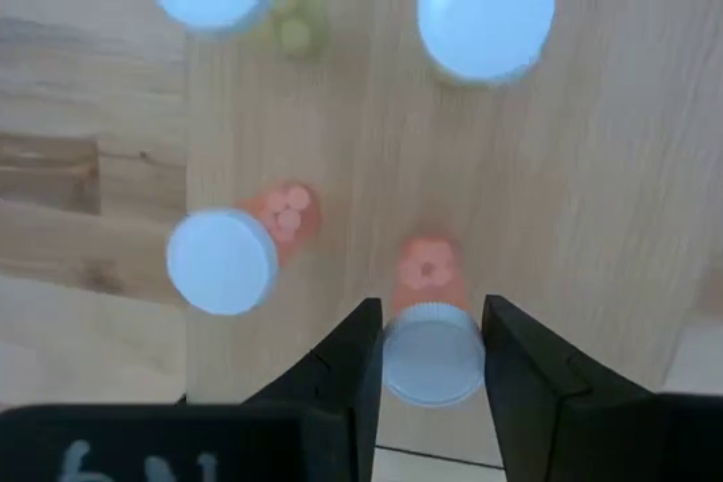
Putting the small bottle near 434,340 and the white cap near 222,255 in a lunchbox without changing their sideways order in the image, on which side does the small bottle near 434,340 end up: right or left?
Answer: Right
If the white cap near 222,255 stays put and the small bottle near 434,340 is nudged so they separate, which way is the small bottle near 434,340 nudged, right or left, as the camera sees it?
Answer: Right
